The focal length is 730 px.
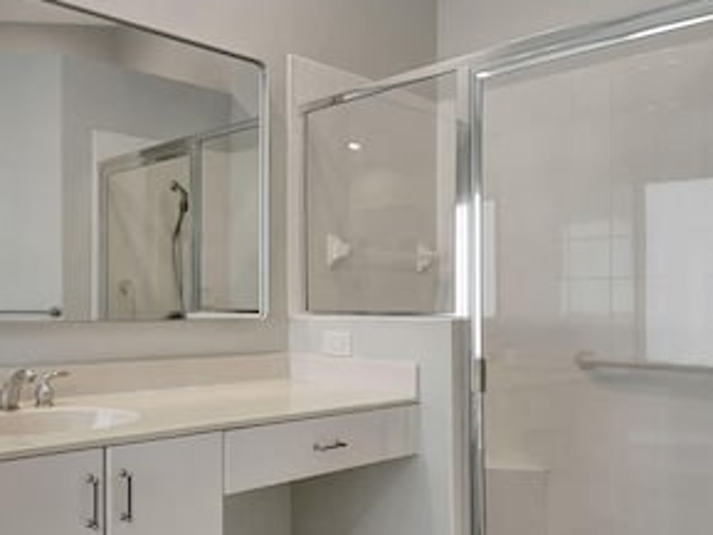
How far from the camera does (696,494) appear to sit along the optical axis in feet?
6.50

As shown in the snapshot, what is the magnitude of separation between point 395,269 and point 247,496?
924mm

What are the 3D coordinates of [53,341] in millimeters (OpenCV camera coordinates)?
(-839, 203, 1884)

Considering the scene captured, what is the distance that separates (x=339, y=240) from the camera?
265 cm

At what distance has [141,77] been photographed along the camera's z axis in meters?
2.14

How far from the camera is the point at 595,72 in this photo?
219cm

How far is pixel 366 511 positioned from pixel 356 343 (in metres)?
0.53

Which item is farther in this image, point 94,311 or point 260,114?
point 260,114

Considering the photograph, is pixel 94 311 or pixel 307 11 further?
pixel 307 11

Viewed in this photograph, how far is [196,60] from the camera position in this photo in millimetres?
2304

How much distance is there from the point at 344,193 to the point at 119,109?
0.88 metres

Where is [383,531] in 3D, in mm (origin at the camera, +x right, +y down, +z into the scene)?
(74, 823, 2278)

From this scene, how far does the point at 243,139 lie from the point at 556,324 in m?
1.12

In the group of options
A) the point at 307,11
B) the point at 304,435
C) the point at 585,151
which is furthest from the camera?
the point at 307,11

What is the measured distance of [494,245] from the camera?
2288 millimetres

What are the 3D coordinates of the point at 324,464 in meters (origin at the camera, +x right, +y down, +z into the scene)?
(-0.09, 0.52, 1.89)

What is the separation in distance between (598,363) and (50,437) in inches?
57.9

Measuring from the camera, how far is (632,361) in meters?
2.10

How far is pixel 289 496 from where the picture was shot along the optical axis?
255 centimetres

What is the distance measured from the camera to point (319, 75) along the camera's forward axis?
2727 millimetres

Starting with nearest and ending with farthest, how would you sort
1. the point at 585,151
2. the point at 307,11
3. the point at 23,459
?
the point at 23,459 < the point at 585,151 < the point at 307,11

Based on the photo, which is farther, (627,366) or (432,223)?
(432,223)

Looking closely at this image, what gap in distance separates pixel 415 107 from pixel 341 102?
0.26m
